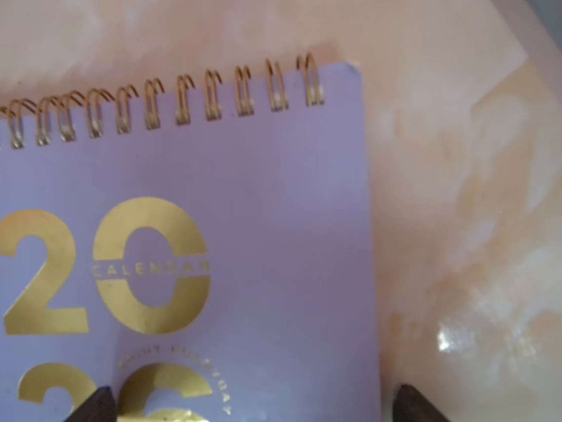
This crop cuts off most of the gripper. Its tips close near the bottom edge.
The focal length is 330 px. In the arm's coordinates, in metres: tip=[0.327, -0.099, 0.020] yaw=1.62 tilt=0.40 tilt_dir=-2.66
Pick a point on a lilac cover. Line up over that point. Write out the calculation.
Lilac cover: at (264, 176)
Spot straight below the gripper: (255, 399)
Error right in the image ~ 0.002 m
Error up in the image ~ 0.062 m
Image right, in the arm's axes = (cos(yaw), sin(yaw)) = (cos(1.62), sin(1.62)) = (-0.049, 0.999)
Image up, in the arm's axes = (-sin(yaw), cos(yaw)) = (-0.999, -0.049)
Move = error right * image right + error up * image up = 0.002 * (-0.049, 0.999) + 0.062 * (-0.999, -0.049) = (-0.062, -0.001) m
New position = tip + move = (0.327, -0.099) + (-0.062, -0.001) = (0.265, -0.100) m
Distance to move = sqrt((-0.062)**2 + (-0.001)**2) = 0.062 m
Lined up already (within 0.02 m)? 0.062 >= 0.02, so no
